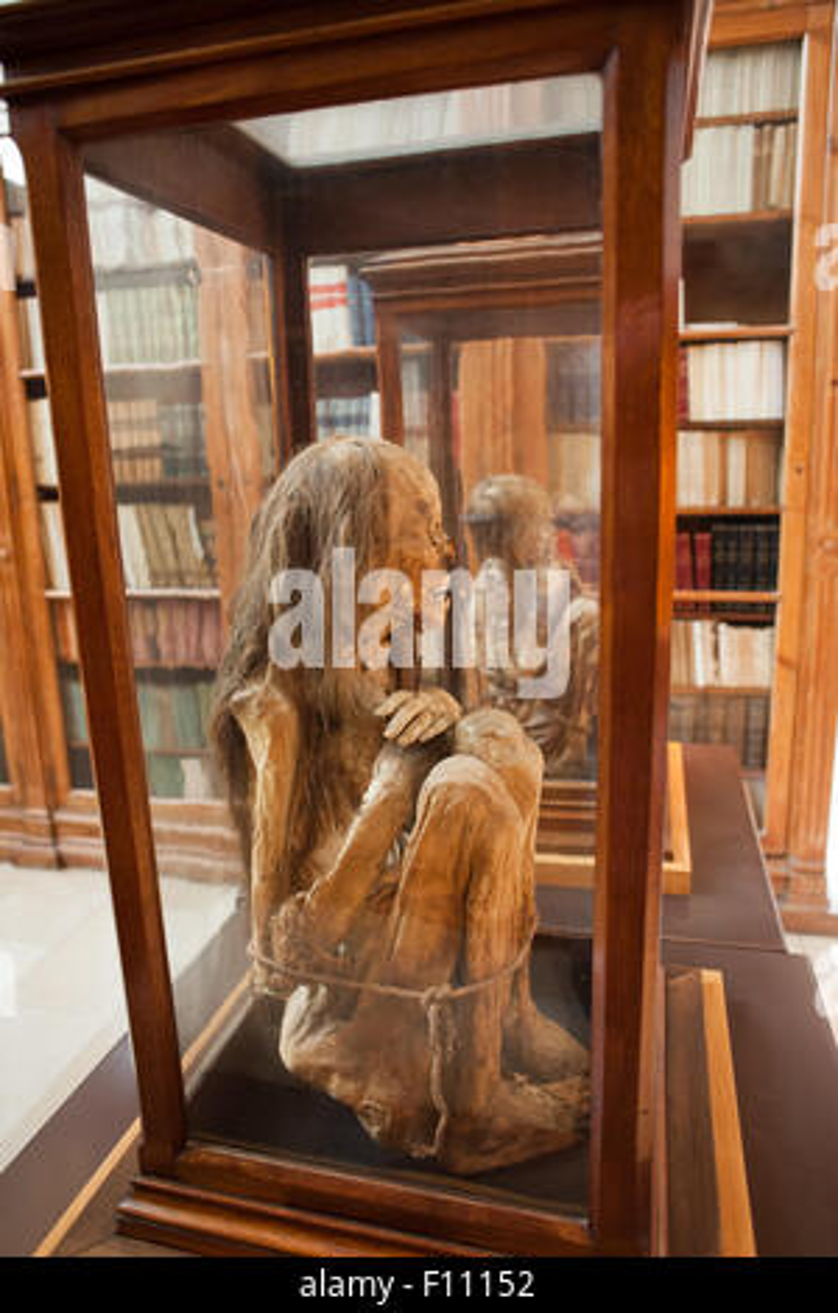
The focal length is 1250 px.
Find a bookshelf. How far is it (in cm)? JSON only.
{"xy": [733, 398], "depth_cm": 296.3}
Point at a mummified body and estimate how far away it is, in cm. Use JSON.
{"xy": [389, 847], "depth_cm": 129.4}
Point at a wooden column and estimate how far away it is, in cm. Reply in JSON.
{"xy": [107, 618], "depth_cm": 124.8}
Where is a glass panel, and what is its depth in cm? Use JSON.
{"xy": [409, 674], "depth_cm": 126.8}
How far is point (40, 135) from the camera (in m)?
1.143
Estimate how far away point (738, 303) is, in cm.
314.5
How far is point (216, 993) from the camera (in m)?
1.429
